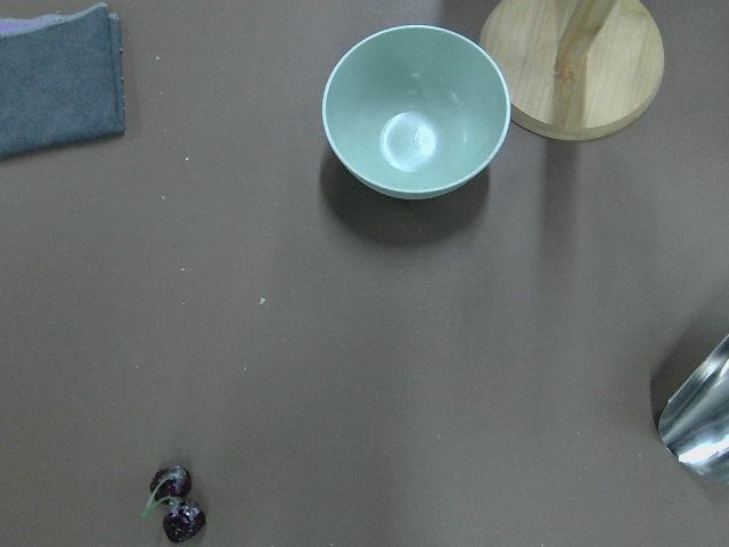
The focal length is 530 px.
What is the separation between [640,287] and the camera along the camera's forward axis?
395mm

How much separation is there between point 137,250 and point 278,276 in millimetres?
117

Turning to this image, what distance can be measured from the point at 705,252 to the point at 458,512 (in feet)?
0.877

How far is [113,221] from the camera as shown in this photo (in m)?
0.428

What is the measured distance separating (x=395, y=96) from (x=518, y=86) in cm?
10.0

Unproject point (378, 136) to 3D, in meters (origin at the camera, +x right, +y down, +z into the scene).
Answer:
(0.010, -0.109, 0.422)

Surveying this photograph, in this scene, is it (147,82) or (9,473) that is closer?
(9,473)

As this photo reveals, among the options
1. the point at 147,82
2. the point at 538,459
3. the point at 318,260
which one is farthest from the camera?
the point at 147,82

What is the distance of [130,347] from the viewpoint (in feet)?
1.325

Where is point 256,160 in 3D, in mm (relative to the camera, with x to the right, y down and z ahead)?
(-90, -92, 434)

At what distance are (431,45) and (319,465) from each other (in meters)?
0.323

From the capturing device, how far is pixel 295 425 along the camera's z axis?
38.5cm

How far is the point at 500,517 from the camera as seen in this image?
36.4cm

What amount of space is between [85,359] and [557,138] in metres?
0.409

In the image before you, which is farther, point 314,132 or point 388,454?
point 314,132

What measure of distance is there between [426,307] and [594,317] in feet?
0.407

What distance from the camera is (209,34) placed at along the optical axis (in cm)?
46.4

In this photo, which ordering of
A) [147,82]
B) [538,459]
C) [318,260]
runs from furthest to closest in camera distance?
[147,82] → [318,260] → [538,459]

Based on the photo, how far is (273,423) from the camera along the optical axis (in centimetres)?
38.6

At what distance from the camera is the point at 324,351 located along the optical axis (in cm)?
39.6

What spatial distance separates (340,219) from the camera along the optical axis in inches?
16.51

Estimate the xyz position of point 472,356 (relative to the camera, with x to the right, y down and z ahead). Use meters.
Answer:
(0.079, 0.062, 0.390)
